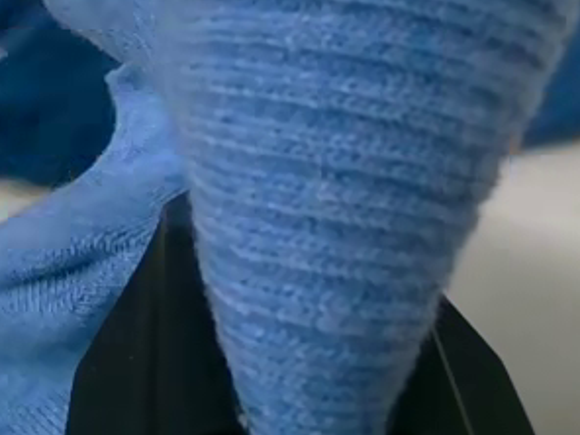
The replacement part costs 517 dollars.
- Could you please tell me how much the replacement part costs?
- The replacement part costs 517 dollars.
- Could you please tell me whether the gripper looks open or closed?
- The gripper looks closed on what it is holding.
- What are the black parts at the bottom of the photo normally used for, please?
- Gripping and holding objects
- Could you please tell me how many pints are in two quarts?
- Four pints
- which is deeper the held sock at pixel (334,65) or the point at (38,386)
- The point at (38,386)
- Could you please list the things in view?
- I can see light blue knitted fabric, black gripper fingers, something dark blue in the background and a pale surface.
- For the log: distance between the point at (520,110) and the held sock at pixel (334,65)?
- ~0.015 meters
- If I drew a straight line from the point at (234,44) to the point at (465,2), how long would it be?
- ~0.016 meters
